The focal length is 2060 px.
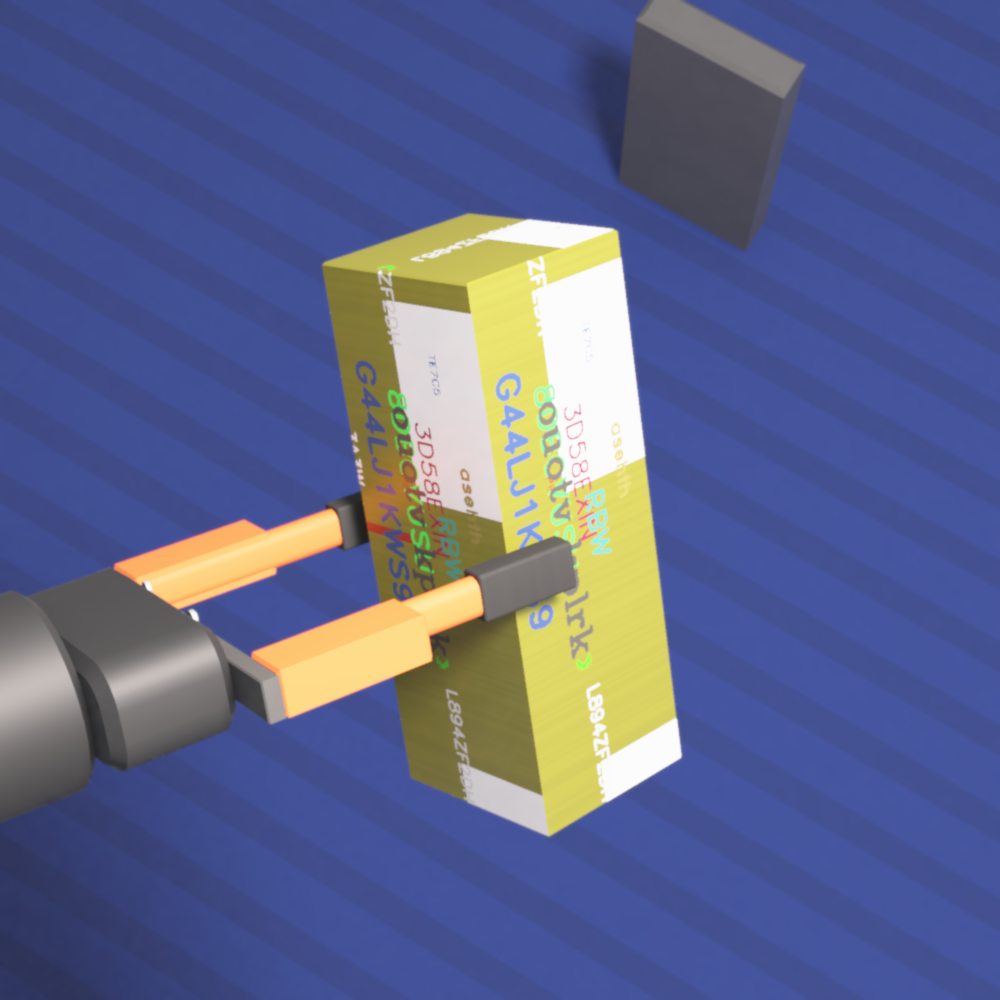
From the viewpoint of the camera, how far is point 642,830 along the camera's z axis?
5.203 feet

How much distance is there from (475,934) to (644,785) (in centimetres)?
17.3

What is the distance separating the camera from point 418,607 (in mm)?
626

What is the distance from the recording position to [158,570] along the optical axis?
2.224 feet

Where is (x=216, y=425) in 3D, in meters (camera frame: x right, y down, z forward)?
(-0.232, -0.061, 1.692)

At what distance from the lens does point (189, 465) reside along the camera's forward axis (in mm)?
1681

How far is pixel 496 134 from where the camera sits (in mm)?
1772

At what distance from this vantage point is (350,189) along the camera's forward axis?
1757 millimetres

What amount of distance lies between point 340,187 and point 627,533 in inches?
44.16

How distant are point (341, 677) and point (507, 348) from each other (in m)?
0.114

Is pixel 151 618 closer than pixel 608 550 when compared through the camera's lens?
Yes

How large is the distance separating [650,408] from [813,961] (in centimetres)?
45.9

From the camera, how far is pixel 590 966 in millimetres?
1554

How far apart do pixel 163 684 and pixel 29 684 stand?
37 millimetres

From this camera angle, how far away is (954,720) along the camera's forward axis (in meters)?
1.611

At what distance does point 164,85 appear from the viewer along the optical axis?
70.46 inches

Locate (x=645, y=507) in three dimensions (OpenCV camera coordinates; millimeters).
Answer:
(49, 3, 689)

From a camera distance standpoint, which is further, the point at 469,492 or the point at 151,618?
the point at 469,492

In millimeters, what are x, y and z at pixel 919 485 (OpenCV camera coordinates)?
(340, -12, 1671)

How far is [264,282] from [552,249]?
43.79 inches

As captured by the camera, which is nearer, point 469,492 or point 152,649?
point 152,649
